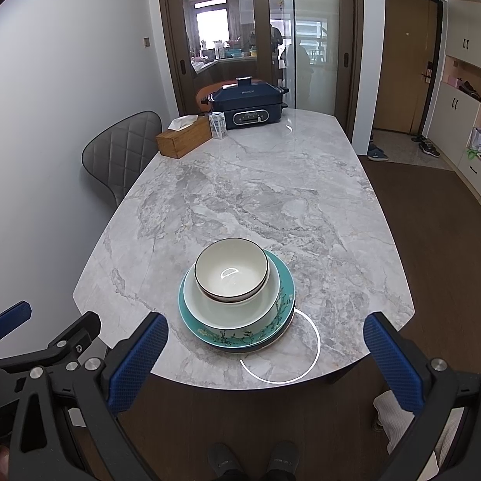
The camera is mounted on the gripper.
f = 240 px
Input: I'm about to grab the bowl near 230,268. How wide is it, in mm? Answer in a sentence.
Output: For the bowl near 230,268, the width is 120mm.
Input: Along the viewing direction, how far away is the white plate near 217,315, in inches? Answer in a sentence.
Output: The estimated depth of the white plate near 217,315 from the camera is 13.8in.
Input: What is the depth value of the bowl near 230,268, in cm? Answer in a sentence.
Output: The distance between the lens and the bowl near 230,268 is 38.1cm.
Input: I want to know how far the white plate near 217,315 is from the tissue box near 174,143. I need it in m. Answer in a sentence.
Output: The straight-line distance between the white plate near 217,315 and the tissue box near 174,143 is 0.698m.
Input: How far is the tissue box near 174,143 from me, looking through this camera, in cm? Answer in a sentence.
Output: The tissue box near 174,143 has a depth from the camera of 78.1cm.
